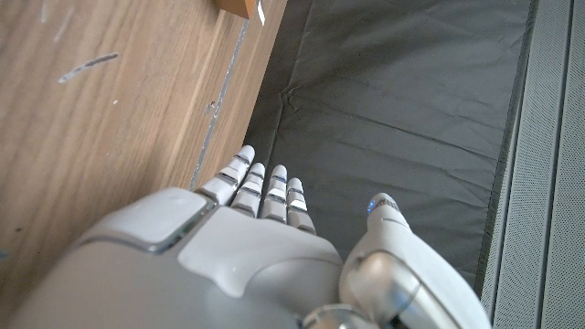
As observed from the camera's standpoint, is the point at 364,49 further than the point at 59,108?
Yes

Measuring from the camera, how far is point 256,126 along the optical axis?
593mm

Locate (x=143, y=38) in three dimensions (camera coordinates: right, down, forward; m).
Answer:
(-0.113, -0.091, 0.151)

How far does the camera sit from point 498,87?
717mm

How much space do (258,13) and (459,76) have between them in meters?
0.70

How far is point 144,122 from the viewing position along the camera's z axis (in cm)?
17.5

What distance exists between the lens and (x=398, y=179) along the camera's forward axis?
644 millimetres

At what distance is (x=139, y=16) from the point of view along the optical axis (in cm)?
14.1

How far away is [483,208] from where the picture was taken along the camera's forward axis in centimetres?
68.3

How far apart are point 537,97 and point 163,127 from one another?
4.236ft

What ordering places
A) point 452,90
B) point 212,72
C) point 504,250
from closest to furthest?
point 212,72 → point 452,90 → point 504,250

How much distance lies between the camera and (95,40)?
0.12 metres

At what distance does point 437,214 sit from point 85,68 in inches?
32.01

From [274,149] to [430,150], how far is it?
0.51 meters

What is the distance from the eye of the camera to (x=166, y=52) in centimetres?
17.8

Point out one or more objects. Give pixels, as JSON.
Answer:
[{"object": "block", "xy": [244, 7]}]

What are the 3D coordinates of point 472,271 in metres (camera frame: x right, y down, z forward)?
(0.577, 0.303, 0.666)

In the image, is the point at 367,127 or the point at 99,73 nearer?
the point at 99,73
